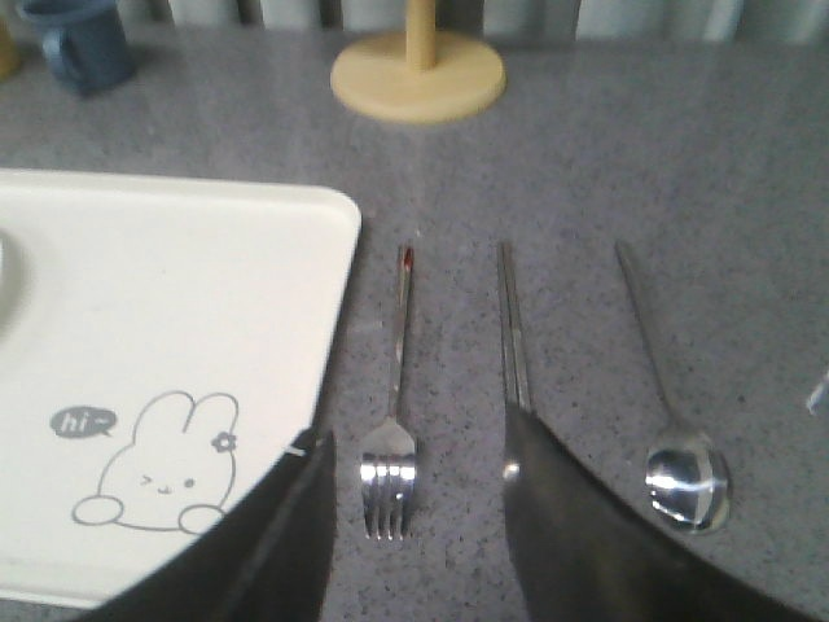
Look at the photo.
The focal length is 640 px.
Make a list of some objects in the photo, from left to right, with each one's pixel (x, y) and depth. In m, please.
- blue mug: [83, 42], 0.506 m
- white tray: [165, 342], 0.344 m
- silver fork: [387, 465], 0.289 m
- wooden stand: [419, 74], 0.523 m
- silver spoon: [687, 480], 0.283 m

